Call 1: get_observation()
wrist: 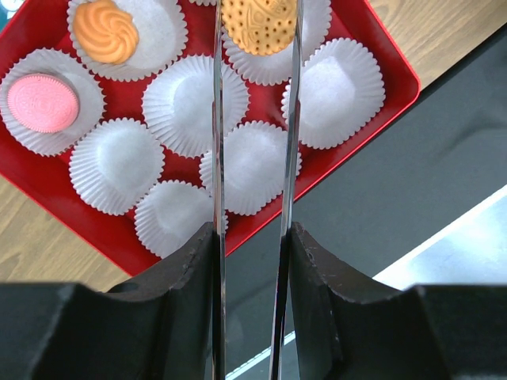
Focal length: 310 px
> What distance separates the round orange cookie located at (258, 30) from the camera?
Close to 18.1 centimetres.
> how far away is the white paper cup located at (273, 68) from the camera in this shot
Depth: 23.2 centimetres.
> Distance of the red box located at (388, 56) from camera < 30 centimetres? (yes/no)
yes
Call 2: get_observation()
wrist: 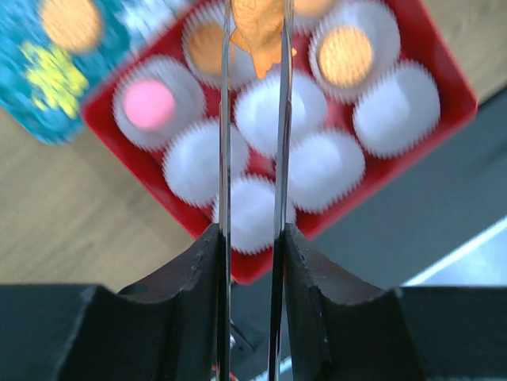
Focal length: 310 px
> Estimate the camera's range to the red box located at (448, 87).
About 25.8 centimetres from the camera.
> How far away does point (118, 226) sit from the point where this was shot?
Roughly 32.5 centimetres.
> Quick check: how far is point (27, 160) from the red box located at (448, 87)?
Estimated: 39.4 centimetres.
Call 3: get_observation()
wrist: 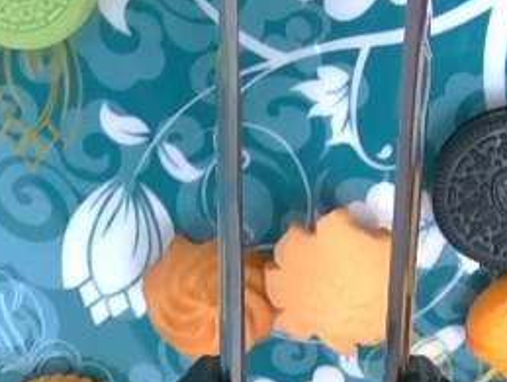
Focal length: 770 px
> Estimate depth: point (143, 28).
The depth is 22.0 centimetres.
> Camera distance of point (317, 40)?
21.2 centimetres from the camera.
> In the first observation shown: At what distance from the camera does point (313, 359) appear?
I'd say 8.2 centimetres.
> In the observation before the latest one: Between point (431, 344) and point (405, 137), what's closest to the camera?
Pretty sure it's point (431, 344).
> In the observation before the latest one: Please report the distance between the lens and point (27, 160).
Roughly 30.4 centimetres from the viewpoint.
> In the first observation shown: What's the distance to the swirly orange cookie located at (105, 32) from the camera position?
21.5 centimetres from the camera.
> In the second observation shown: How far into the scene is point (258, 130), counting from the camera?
About 28.3 centimetres.
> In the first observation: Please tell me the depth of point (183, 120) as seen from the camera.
Depth: 24.6 centimetres.
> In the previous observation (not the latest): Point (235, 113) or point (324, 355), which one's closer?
Point (324, 355) is closest.
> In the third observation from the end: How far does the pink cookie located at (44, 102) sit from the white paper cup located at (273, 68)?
Roughly 17.6 centimetres.
